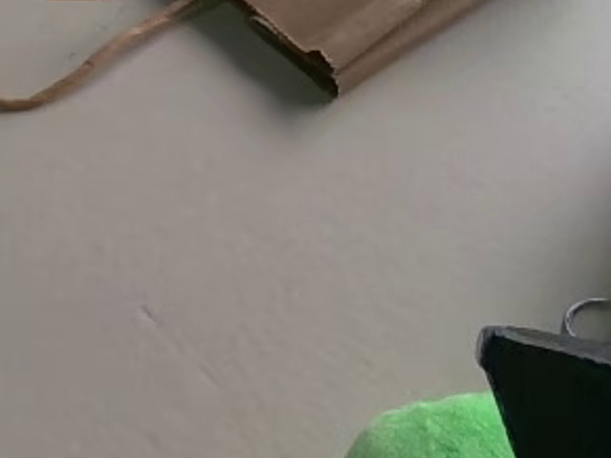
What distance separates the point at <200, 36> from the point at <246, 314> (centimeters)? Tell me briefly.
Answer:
Looks like 10.1 centimeters.
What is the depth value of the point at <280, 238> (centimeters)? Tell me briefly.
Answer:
The camera is 22.9 centimeters from the point at <280, 238>.
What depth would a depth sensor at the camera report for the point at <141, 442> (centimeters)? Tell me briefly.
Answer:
Maybe 19.4 centimeters.
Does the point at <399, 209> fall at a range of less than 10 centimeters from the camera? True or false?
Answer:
False.
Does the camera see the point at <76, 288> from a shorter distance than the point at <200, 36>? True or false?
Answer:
True.
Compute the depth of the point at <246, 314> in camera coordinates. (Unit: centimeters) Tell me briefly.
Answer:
Its depth is about 21.6 centimeters.
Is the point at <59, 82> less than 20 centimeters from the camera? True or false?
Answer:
False.
